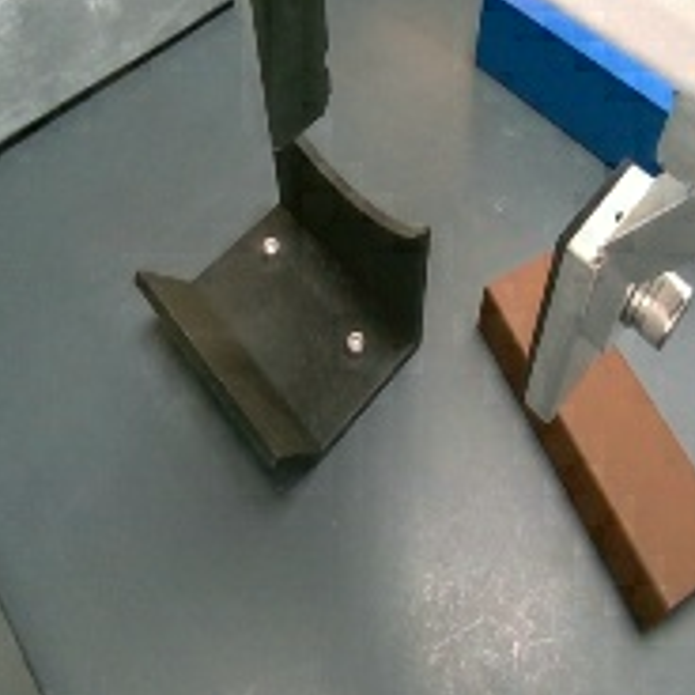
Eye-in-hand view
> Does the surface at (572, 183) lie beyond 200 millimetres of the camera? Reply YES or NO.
YES
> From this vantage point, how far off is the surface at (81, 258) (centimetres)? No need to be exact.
about 38 centimetres
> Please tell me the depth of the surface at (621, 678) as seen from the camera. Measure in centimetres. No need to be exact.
about 26 centimetres
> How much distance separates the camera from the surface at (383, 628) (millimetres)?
about 276 millimetres
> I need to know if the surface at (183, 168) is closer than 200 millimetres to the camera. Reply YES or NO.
NO
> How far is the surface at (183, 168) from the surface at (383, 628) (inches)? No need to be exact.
about 11 inches
